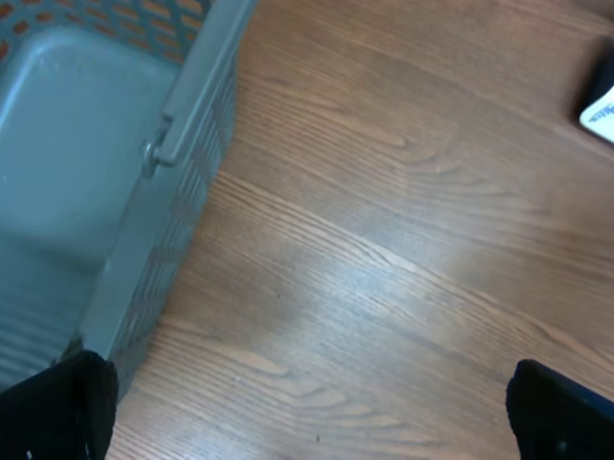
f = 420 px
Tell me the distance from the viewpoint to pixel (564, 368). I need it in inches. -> 18.0 in.
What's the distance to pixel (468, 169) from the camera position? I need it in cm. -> 47.2 cm.
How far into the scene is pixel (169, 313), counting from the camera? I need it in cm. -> 43.5 cm.
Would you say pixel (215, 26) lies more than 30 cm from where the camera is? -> Nope.
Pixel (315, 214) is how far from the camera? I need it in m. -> 0.455 m.
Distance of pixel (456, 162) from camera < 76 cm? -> Yep.
